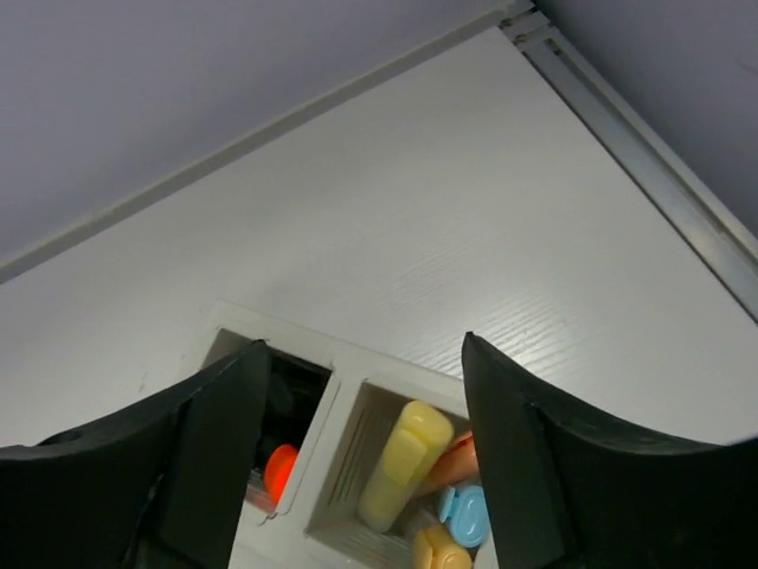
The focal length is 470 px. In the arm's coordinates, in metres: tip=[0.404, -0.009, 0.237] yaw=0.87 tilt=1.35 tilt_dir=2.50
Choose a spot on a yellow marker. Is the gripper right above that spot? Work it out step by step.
Yellow marker: at (422, 433)
Going straight down, the gripper lands at: (410, 398)
Gap right in the image ≈ 0.005 m
Gap up in the image ≈ -0.015 m
Image right, in the arm's axes = (cos(yaw), sin(yaw)) = (cos(0.87), sin(0.87)) = (0.645, 0.764)
Image up, in the arm's axes = (-sin(yaw), cos(yaw)) = (-0.764, 0.645)
Move = gap right × image right + gap up × image up = 0.005 × (0.645, 0.764) + (-0.015) × (-0.764, 0.645) = (0.015, -0.006) m
New position = tip + move = (0.404, -0.009) + (0.015, -0.006) = (0.419, -0.015) m
Distance to move = √(0.015² + (-0.006)²) = 0.016 m
Lined up (within 0.02 m)? 0.016 < 0.02, so yes
